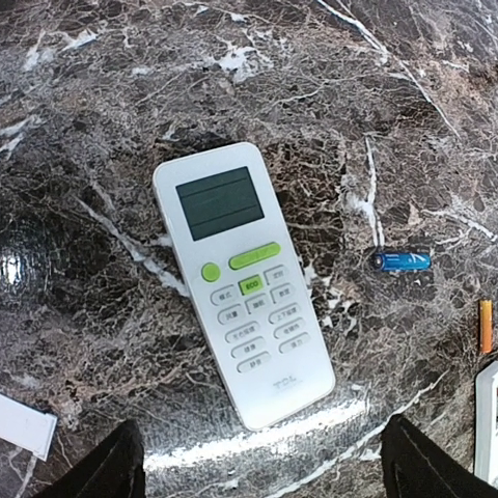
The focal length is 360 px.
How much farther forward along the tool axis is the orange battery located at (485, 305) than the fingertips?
Roughly 0.141 metres
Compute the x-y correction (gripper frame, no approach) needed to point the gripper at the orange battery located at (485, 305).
Right by 0.179 metres, then down by 0.051 metres
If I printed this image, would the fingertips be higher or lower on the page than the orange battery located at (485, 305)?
Lower
